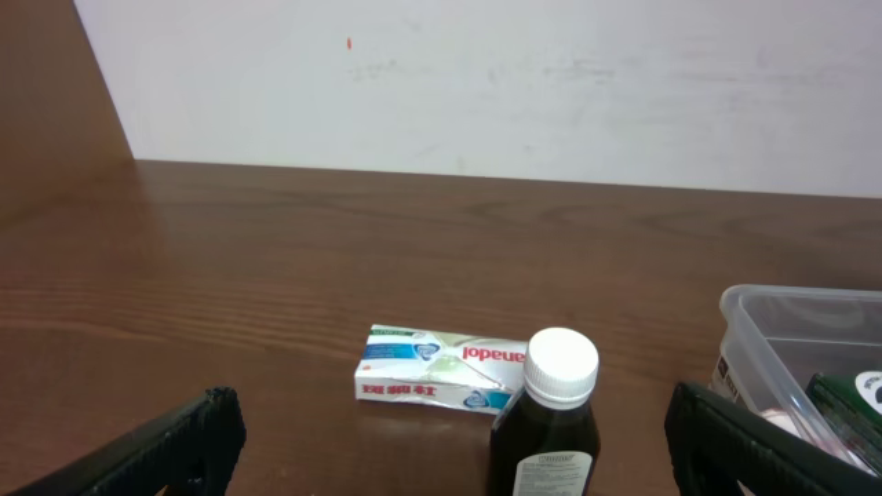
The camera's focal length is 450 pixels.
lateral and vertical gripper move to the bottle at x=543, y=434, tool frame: Right: 4.3 cm, down: 8.4 cm.
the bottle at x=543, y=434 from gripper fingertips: 11.6 cm.
